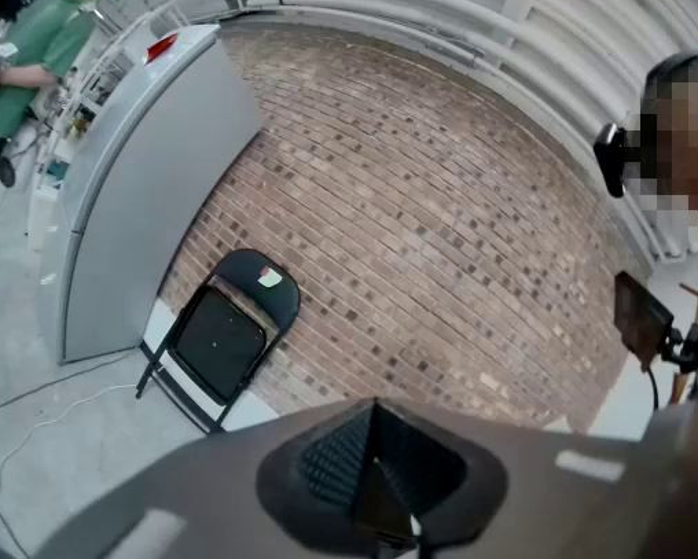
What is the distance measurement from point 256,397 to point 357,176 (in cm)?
114.8

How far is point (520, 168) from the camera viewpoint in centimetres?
82.1

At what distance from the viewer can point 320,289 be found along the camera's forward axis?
88.8 cm

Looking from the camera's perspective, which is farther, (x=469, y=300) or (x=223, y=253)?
(x=223, y=253)

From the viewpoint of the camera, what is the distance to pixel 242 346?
878mm

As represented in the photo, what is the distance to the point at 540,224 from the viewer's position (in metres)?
0.777

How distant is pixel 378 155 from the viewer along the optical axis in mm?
921

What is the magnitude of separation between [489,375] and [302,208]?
114.7 centimetres

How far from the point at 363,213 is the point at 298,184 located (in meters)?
0.351

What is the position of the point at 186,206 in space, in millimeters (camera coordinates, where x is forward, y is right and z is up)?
(818, -751, 342)

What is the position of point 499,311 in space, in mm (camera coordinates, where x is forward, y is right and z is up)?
(767, 658, -132)

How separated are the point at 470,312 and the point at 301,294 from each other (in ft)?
2.407

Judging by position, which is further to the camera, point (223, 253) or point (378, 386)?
point (223, 253)

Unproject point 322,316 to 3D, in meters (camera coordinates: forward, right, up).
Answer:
(0.873, -0.115, -0.158)

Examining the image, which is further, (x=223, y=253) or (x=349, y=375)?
(x=223, y=253)

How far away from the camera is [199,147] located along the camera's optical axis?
2.341 ft

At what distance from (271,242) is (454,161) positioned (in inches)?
37.49

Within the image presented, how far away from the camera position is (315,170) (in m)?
0.962

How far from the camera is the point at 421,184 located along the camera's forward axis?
0.877 m

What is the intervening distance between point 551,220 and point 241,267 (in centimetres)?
157.9

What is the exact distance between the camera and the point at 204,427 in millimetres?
854
